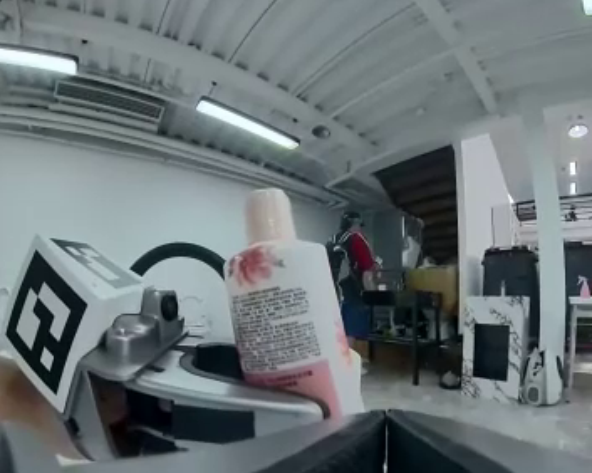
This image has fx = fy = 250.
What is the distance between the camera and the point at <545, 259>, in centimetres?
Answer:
Maybe 144.1 cm.
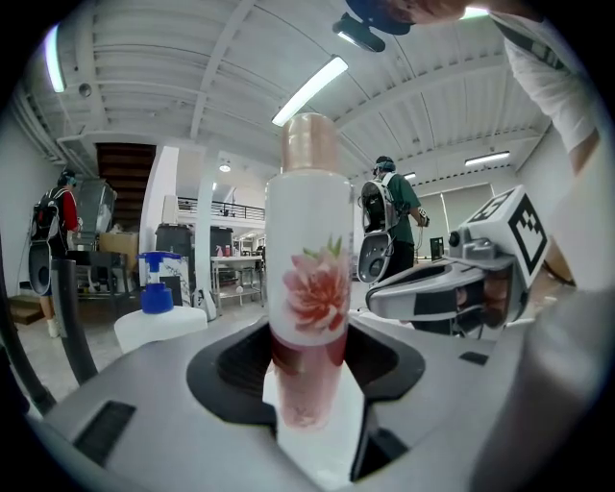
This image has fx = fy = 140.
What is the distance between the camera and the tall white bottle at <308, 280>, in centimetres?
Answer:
Maybe 5.8 cm.
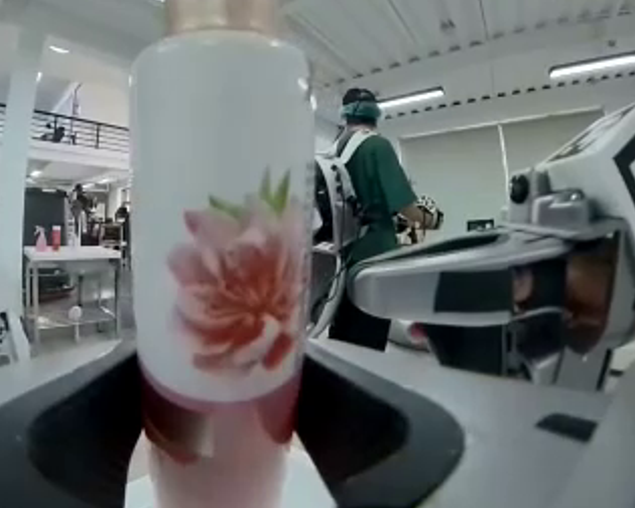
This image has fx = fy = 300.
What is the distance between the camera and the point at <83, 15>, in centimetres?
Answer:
Maybe 163.6 cm.
